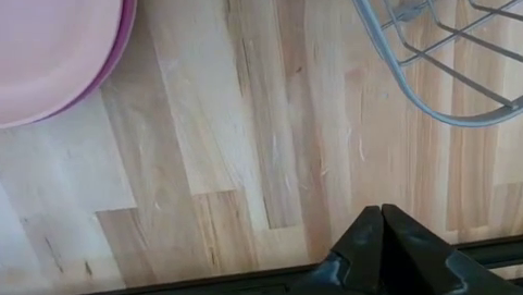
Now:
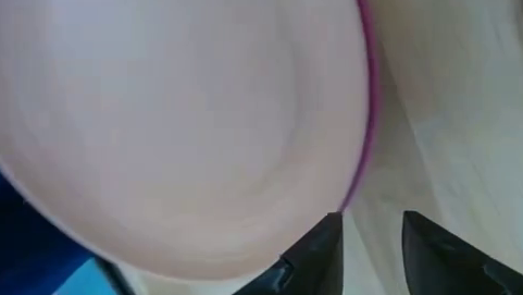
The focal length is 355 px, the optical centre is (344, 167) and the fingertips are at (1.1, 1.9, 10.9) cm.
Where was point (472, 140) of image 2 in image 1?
[197, 80]
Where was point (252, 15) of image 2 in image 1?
out of view
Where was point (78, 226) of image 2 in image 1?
out of view
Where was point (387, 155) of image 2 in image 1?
[139, 75]
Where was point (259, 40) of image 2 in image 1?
out of view
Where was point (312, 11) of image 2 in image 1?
out of view
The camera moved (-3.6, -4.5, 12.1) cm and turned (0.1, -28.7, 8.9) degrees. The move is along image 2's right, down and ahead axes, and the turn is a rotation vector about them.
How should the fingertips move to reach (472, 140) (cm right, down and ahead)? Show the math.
Match in image 1: (197, 80)
Lens distortion: small
Corrected for the turn = (197, 80) rotated by (-0.1, 28.7, -8.9) degrees = (371, 96)
Parallax in x = 371 - 472 = -101 px
Pixels from centre = 371 - 344 = 27 px
Depth = (focal length × move right - pixels from centre × move ahead) / parallax = (355 × (-3.6) - 27 × 12.1) / (-101) = (-1278 - 326.7) / (-101) = -1604.7 / (-101) = 15.9 cm
Right of the camera = (x - centre x) × depth / focal length = (472 - 344) × 15.9 / 355 = 5.7 cm
Down from the camera = (y - centre y) × depth / focal length = (140 - 167) × 15.9 / 355 = -1.2 cm
From the fingertips = (right, down, depth) - fingertips = (5.7, -1.2, 15.9) - (1.1, 1.9, 10.9) = (4.6, -3.1, 5.0) cm
Would the fingertips close on that exact spot? no
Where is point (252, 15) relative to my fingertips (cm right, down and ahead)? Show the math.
Match in image 1: out of view, so can't triangulate
Estimated depth ≈ 15.0 cm
Right of the camera = (x - centre x) × depth / focal length = (252 - 344) × 15.0 / 355 = -3.9 cm
Down from the camera = (y - centre y) × depth / focal length = (15 - 167) × 15.0 / 355 = -6.4 cm
From the fingertips = (right, down, depth) - fingertips = (-3.9, -6.4, 15.0) - (1.1, 1.9, 10.9) = (-5.0, -8.3, 4.1) cm
Would the fingertips close on that exact spot? no
